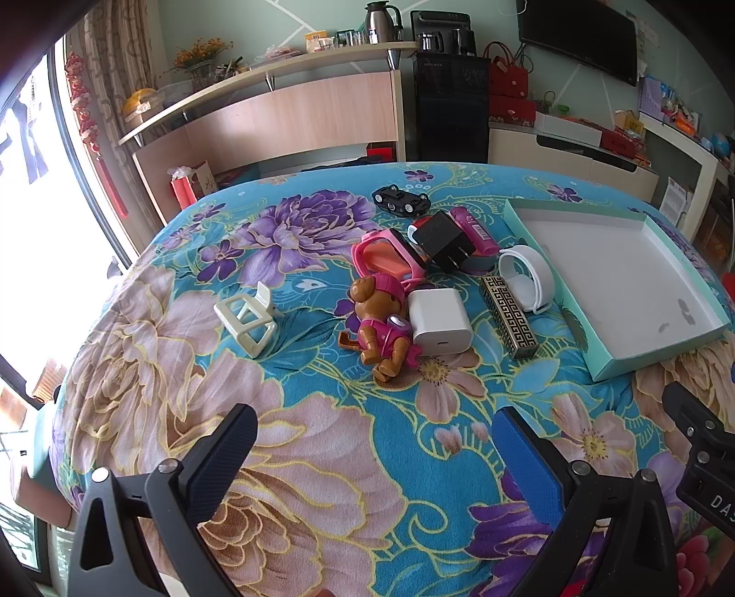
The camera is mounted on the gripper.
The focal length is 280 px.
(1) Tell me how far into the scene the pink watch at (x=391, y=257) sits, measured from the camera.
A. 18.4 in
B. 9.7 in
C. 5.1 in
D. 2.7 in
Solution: B
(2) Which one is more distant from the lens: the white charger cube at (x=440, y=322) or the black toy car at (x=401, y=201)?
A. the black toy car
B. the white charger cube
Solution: A
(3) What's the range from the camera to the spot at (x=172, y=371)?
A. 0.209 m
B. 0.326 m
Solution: A
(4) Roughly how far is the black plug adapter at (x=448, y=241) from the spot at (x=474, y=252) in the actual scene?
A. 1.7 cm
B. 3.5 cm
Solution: B
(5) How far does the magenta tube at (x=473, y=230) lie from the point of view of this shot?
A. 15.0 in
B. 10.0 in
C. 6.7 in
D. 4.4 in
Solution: B
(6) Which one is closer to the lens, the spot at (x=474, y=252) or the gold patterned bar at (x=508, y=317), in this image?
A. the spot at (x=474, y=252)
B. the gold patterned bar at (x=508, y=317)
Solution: B
